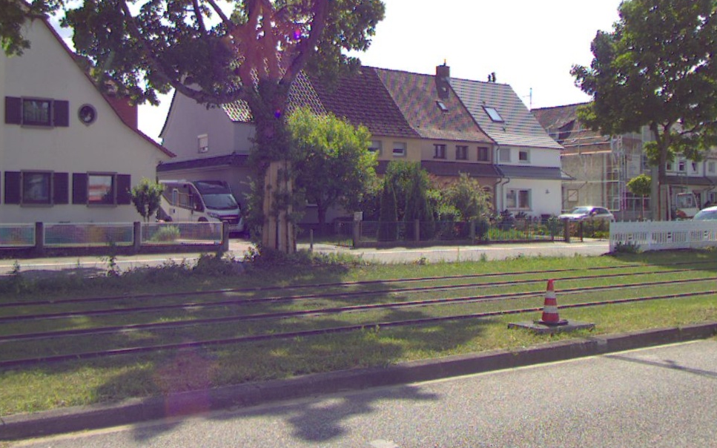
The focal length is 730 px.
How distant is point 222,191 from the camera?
35.7m

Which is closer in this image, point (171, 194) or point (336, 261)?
point (336, 261)

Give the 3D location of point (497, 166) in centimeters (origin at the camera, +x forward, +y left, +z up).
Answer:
(4847, -877, 357)

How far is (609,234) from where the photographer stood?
83.0ft

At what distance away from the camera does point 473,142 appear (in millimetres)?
48324

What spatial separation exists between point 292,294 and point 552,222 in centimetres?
3365

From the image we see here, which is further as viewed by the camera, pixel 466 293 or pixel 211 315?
pixel 466 293

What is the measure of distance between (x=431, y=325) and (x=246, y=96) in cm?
992

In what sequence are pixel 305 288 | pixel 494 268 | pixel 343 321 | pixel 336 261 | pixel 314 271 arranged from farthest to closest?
pixel 494 268, pixel 336 261, pixel 314 271, pixel 305 288, pixel 343 321

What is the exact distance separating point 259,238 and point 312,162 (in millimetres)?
16826

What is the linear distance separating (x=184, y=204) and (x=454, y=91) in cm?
2358

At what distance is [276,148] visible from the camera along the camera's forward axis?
1759 centimetres

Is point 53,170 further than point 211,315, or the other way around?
point 53,170

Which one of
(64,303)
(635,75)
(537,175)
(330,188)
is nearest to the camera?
(64,303)

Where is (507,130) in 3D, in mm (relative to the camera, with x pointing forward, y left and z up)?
(50947, -9879, 6103)

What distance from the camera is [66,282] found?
41.1 ft

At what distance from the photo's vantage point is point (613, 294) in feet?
42.2

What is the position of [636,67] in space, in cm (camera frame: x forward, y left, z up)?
(2653, -944, 521)

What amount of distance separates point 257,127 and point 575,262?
859 centimetres

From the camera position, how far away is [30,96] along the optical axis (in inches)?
1063

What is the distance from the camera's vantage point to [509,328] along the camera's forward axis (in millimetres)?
8631

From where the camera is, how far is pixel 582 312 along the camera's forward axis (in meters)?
10.2

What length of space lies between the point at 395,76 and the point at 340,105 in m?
7.15
